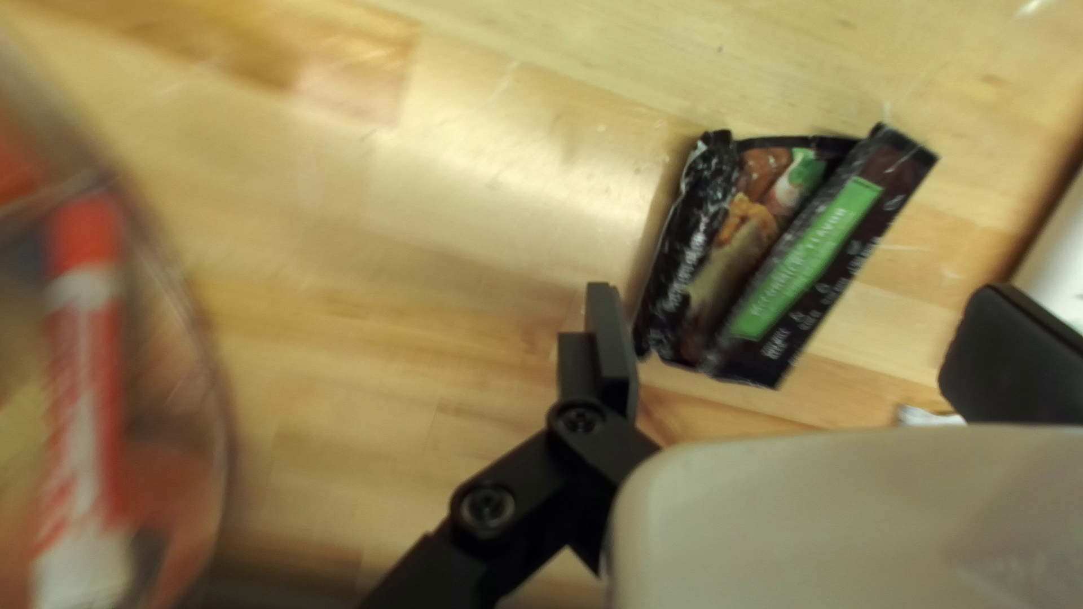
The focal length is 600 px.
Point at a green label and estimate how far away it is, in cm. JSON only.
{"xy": [806, 261], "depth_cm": 20.8}
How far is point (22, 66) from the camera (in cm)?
18.5
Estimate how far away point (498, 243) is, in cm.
21.7
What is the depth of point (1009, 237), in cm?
21.9
